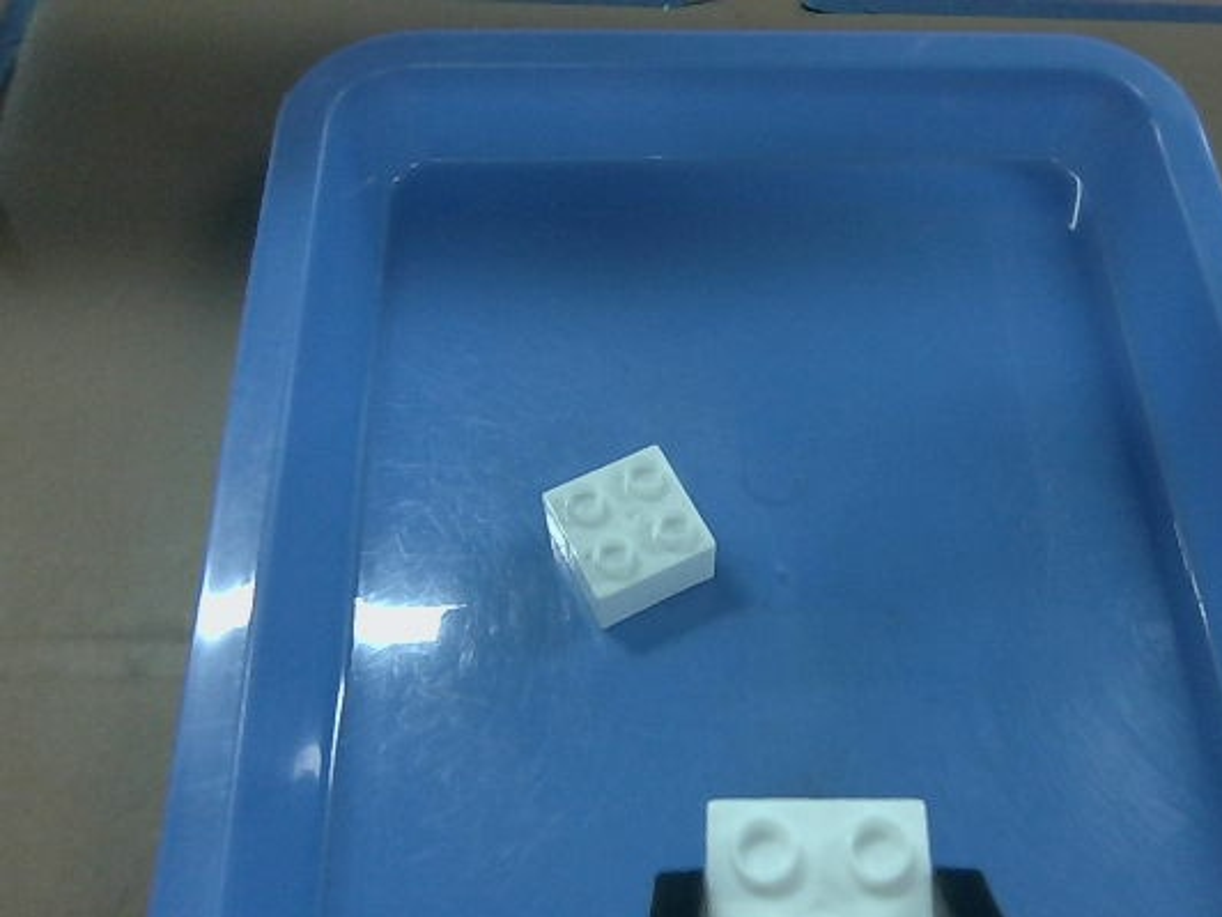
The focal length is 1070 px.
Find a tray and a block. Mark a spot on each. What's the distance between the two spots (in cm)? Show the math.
Tray: at (915, 288), depth ≈ 32.0 cm
Block: at (625, 527), depth ≈ 25.9 cm
Gap across the image ≈ 10.8 cm
Depth gap = 32.0 − 25.9 = 6.1 cm
Straight-line distance = √(gap across the image² + depth gap²) = √(10.8² + 6.1²) = 12.4 cm
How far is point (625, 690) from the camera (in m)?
0.260
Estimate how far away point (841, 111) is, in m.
0.330
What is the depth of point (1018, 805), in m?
0.254
